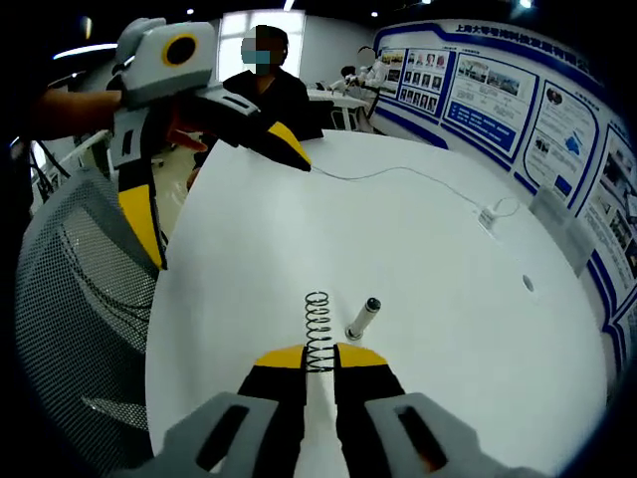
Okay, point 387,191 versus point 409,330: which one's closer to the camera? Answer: Point 409,330
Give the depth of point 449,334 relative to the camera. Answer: 0.190 meters
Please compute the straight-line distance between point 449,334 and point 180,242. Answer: 0.349 meters
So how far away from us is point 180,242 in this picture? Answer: 0.233 meters
